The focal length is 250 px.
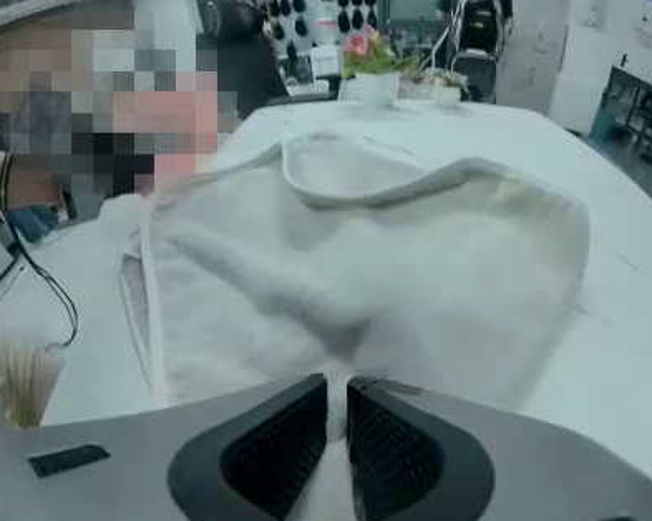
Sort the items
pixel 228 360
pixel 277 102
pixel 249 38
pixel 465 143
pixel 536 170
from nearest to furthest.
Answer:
pixel 228 360 → pixel 536 170 → pixel 465 143 → pixel 277 102 → pixel 249 38

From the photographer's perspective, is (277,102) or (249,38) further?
(249,38)

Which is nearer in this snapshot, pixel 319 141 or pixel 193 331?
pixel 193 331

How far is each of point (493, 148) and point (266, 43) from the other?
1275mm

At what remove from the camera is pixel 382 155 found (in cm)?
28.5

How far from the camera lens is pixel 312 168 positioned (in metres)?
0.280

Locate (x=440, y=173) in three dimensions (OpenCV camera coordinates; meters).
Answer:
(0.111, -0.085, 0.222)

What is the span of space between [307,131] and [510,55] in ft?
8.595

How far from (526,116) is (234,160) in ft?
2.010

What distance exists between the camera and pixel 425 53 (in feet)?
7.569

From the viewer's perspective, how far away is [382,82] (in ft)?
1.372

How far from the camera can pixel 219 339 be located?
147mm

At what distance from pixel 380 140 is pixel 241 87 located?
865 mm

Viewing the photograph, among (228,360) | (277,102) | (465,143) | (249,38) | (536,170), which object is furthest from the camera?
(249,38)

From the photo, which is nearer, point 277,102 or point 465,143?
point 465,143

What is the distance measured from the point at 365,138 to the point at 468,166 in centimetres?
16.5

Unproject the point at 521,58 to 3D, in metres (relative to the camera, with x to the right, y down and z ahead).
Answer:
(1.750, -1.832, 1.515)

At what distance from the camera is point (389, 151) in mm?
295

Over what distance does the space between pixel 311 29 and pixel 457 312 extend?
12.554 ft

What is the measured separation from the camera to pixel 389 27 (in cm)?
224.3

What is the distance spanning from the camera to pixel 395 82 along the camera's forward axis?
16.88 inches

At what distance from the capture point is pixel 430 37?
2.157 metres

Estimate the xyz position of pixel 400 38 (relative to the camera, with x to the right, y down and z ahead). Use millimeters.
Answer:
(851, -2615, 2298)
